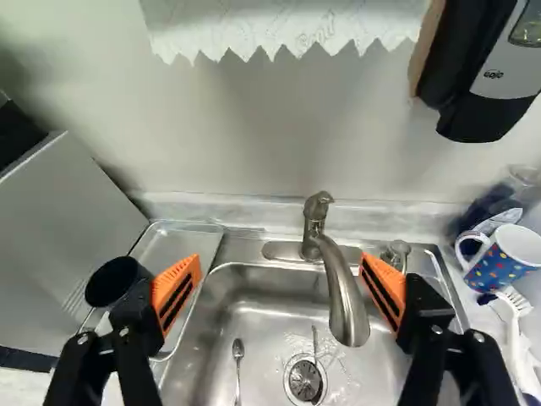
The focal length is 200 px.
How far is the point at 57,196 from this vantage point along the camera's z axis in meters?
0.368

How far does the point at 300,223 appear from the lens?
0.563m

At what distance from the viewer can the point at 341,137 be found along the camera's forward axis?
0.393 metres

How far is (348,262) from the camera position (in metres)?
0.493

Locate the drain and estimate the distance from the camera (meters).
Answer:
(304,381), 0.520 meters

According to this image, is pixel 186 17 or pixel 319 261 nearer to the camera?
pixel 186 17

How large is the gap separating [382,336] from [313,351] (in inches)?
7.61

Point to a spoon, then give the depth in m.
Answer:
(237,357), 0.556 m

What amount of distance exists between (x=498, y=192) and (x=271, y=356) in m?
0.647

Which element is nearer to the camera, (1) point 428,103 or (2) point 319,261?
(1) point 428,103

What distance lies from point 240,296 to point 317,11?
652 mm

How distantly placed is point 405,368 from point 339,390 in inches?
6.66

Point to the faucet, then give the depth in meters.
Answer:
(342, 293), 0.264 meters

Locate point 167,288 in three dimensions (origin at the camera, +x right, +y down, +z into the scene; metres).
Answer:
(-0.072, 0.050, 0.132)

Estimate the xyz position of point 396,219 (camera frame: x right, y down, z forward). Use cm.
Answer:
(29.4, 2.1, 50.3)

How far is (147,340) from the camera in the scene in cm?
11.2

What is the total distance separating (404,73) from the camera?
0.302 meters

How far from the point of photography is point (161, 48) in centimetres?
15.6

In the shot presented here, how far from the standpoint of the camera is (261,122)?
15.42 inches
